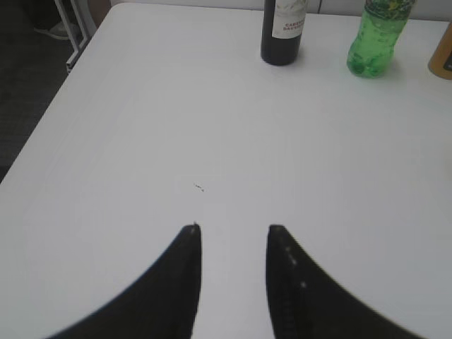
(1) Please find the distance between the bottle seen at (385, 17) and the gripper's fingertips. Measure in cm. Just the number.
Solution: 42
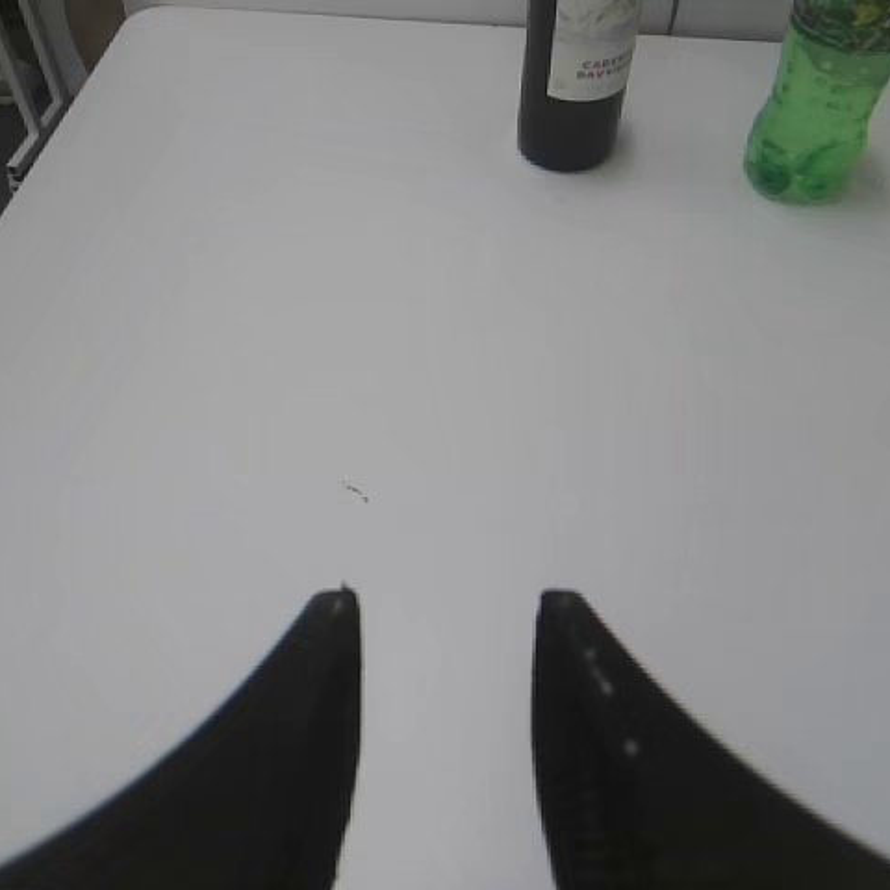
(2) Please find the distance between the green bottle seen at (844, 45) and the gripper's fingertips. Measure in cm. Just the number.
Solution: 42
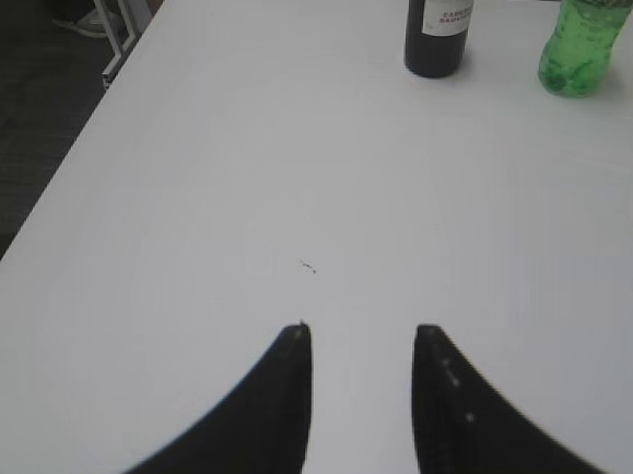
(3) Please find the distance between the green bottle seen at (596, 4) and the gripper's fingertips. Measure in cm. Just the number.
Solution: 42
